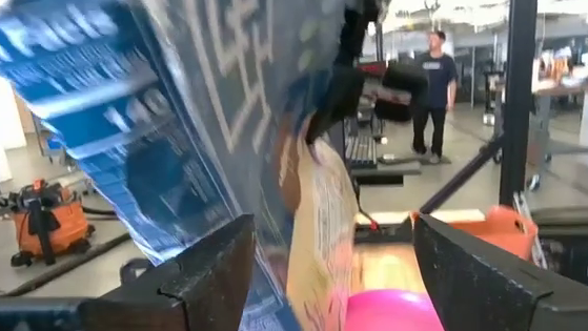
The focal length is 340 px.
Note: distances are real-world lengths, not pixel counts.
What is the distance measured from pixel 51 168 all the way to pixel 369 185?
4.986 m

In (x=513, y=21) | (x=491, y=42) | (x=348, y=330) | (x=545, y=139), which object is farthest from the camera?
(x=491, y=42)

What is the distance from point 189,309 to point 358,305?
512 millimetres

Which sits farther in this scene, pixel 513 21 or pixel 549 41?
pixel 549 41

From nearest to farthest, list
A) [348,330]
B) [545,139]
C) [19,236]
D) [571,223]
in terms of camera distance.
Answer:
[348,330] → [571,223] → [19,236] → [545,139]

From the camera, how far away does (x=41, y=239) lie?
8.698 ft

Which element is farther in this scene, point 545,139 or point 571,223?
point 545,139

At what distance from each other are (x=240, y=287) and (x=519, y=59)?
2.384ft

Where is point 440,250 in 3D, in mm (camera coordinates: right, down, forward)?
(39, 22, 88)

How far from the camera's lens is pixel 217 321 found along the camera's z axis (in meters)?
0.074

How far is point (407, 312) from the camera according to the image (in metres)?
0.503

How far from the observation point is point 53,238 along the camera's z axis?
270.6cm

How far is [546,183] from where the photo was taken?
3.178 meters

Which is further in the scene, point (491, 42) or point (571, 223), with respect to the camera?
point (491, 42)

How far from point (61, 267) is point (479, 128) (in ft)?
15.438

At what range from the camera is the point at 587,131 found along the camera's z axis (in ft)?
11.008

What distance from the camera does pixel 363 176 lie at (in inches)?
44.81

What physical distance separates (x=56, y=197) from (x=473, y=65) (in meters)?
4.849

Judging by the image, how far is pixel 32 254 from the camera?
2.756m

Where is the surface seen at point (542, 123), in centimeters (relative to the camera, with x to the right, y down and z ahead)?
(250.8, -42.5, 333.7)

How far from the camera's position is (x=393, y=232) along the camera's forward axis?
2.489 feet

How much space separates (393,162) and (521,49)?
62.2 centimetres

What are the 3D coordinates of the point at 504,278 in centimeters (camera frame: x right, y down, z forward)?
(4.1, 2.2, 6.4)
